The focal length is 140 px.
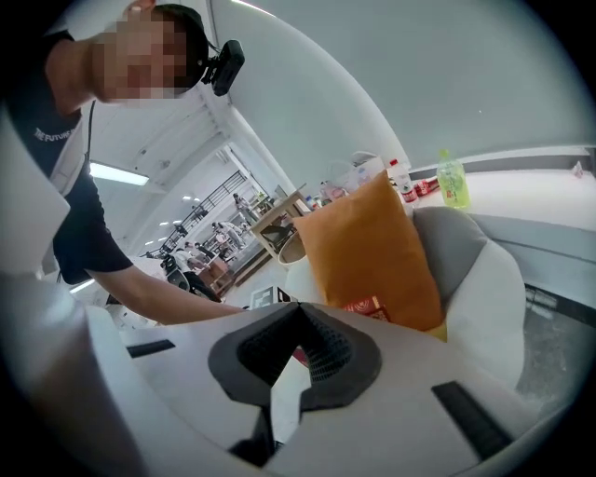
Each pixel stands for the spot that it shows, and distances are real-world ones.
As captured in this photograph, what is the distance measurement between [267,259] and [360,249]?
259.3cm

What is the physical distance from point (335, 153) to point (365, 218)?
0.90m

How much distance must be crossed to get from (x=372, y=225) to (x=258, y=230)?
1.12 meters

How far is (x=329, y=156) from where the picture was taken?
112.6 centimetres

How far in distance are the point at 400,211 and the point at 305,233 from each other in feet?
1.07

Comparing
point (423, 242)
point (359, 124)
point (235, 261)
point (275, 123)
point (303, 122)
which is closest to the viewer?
point (423, 242)

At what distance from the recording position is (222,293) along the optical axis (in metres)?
3.05

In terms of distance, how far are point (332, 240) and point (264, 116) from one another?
5.755 feet

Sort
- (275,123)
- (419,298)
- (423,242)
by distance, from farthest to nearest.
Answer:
(275,123) > (423,242) > (419,298)

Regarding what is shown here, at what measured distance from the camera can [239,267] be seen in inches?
122.21

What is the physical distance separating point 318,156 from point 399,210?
44.10 inches

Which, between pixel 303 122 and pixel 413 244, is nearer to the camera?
pixel 413 244

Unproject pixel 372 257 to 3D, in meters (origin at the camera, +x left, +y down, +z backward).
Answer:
(-0.210, 0.067, -0.374)

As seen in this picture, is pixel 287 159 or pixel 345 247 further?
pixel 287 159

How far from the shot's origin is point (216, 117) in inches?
77.86

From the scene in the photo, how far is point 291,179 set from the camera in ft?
7.17

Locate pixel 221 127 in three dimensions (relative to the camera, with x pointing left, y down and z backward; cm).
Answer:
(159.6, -219.0, -226.4)

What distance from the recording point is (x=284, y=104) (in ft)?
3.20

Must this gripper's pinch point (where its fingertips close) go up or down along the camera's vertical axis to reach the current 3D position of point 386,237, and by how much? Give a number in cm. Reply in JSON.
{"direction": "up", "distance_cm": 4.5}

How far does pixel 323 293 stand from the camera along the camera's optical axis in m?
0.45

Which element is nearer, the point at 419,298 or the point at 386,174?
the point at 419,298

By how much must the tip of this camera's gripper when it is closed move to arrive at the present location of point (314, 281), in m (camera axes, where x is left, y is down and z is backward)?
(-0.066, 0.134, -0.429)

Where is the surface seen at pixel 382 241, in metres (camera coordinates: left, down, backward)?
(-0.236, 0.021, -0.369)

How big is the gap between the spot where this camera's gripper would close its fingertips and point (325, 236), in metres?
0.37

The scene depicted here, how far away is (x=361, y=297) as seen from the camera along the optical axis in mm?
376

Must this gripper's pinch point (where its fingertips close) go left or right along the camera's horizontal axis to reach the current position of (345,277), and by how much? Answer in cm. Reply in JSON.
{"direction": "right", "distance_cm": 14.6}

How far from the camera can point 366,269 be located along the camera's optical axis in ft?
1.24
